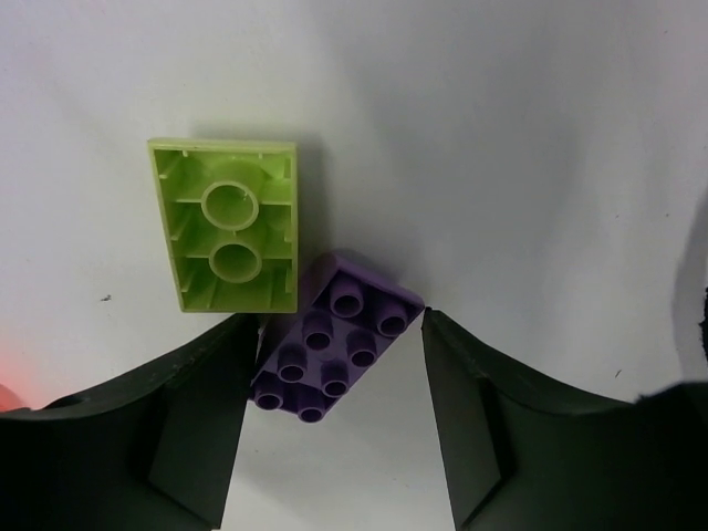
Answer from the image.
Where does the lime green brick located at (227,194) sit, left or right, with respect to the gripper? left
L/R offset to the purple lego located at (318,349) from the tips? Measure in metres. left 0.005
